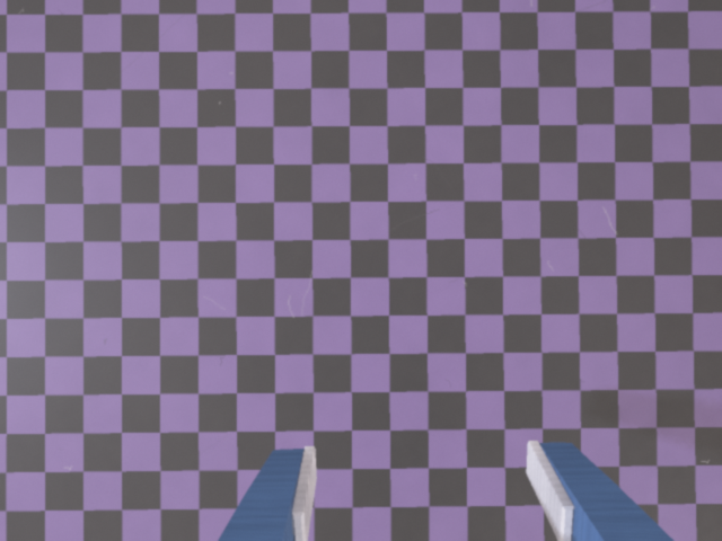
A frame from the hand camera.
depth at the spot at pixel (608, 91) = 7.7 inches
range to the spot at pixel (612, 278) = 7.6 inches
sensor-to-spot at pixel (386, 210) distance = 7.6 inches
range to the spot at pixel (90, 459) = 7.6 inches
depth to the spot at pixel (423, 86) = 7.7 inches
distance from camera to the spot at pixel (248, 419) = 7.6 inches
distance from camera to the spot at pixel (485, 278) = 7.6 inches
